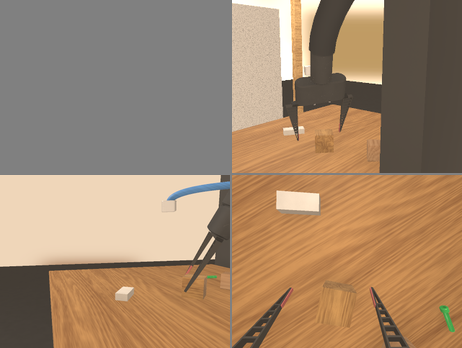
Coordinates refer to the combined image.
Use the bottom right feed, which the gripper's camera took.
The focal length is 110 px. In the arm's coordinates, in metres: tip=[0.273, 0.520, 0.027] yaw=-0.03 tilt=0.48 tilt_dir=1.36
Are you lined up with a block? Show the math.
Block: pixel (298, 203)
Going straight down, the gripper lands at: (332, 283)
Offset right in the image ≈ -0.046 m
Offset up in the image ≈ 0.120 m
Image right, in the arm's axes = (cos(yaw), sin(yaw)) = (cos(-0.03), sin(-0.03)) = (1.000, -0.030)
Image up, in the arm's axes = (-sin(yaw), cos(yaw)) = (0.030, 1.000)
Move = offset right × image right + offset up × image up = -0.046 × (1.000, -0.030) + 0.120 × (0.030, 1.000) = (-0.042, 0.121) m
Goal = tip + move = (0.273, 0.520) + (-0.042, 0.121) = (0.231, 0.641) m
Length of the move = √((-0.042)² + 0.121²) = 0.128 m
Lined up (within 0.02 m)? 0.128 ≥ 0.02, so no
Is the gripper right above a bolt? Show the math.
Bolt: pixel (447, 317)
Going straight down, the gripper lands at: (332, 283)
Offset right in the image ≈ 0.197 m
Offset up in the image ≈ -0.061 m
Image right, in the arm's axes = (cos(yaw), sin(yaw)) = (cos(-0.03), sin(-0.03)) = (1.000, -0.030)
Image up, in the arm's axes = (-sin(yaw), cos(yaw)) = (0.030, 1.000)
Move = offset right × image right + offset up × image up = 0.197 × (1.000, -0.030) + (-0.061) × (0.030, 1.000) = (0.195, -0.067) m
Goal = tip + move = (0.273, 0.520) + (0.195, -0.067) = (0.468, 0.453) m
Length of the move = √(0.195² + (-0.067)²) = 0.206 m
Lined up (within 0.02 m)? 0.206 ≥ 0.02, so no
